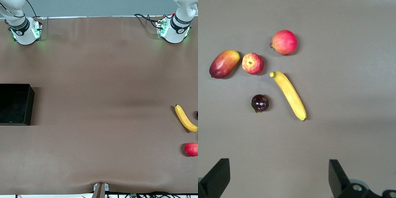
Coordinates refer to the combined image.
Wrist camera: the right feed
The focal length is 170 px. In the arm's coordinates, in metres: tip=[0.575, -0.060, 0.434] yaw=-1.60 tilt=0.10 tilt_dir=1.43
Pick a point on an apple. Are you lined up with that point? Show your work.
Apple: at (252, 63)
Where the gripper would land: (298, 114)
Offset right in the image ~ -0.142 m
Offset up in the image ~ 0.165 m
Image right, in the arm's axes = (cos(yaw), sin(yaw)) = (cos(-1.60), sin(-1.60)) = (-0.029, -1.000)
Image up, in the arm's axes = (-sin(yaw), cos(yaw)) = (1.000, -0.029)
Move = offset right * image right + offset up * image up = -0.142 * (-0.029, -1.000) + 0.165 * (1.000, -0.029) = (0.169, 0.137) m
New position = tip + move = (0.575, -0.060) + (0.169, 0.137) = (0.744, 0.077) m
Length of the move = sqrt(0.169**2 + 0.137**2) = 0.218 m
Lined up (within 0.02 m)? 0.218 >= 0.02, so no
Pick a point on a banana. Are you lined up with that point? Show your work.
Banana: at (289, 95)
Where the gripper would land: (298, 114)
Offset right in the image ~ -0.030 m
Offset up in the image ~ 0.061 m
Image right, in the arm's axes = (cos(yaw), sin(yaw)) = (cos(-1.60), sin(-1.60)) = (-0.029, -1.000)
Image up, in the arm's axes = (-sin(yaw), cos(yaw)) = (1.000, -0.029)
Move = offset right * image right + offset up * image up = -0.030 * (-0.029, -1.000) + 0.061 * (1.000, -0.029) = (0.062, 0.028) m
New position = tip + move = (0.575, -0.060) + (0.062, 0.028) = (0.637, -0.032) m
Length of the move = sqrt(0.062**2 + 0.028**2) = 0.068 m
Lined up (within 0.02 m)? 0.068 >= 0.02, so no
